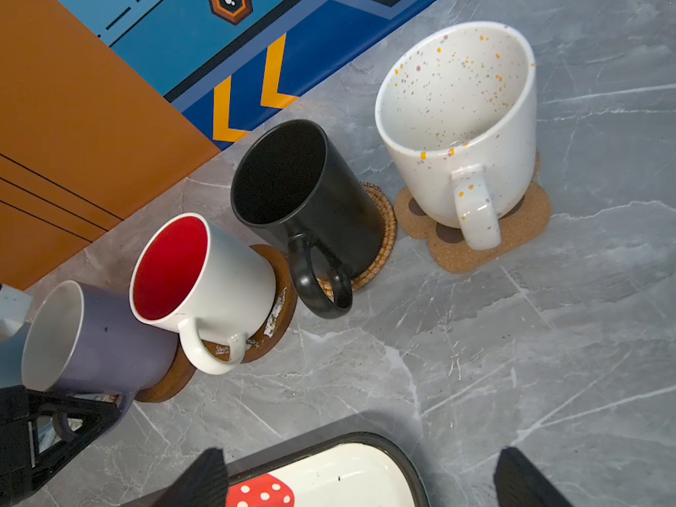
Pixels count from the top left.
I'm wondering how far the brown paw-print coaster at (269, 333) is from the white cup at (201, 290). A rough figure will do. 8 cm.
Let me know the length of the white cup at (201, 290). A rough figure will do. 11 cm.
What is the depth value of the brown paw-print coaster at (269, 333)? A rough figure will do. 30 cm.
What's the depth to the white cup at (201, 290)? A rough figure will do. 24 cm.
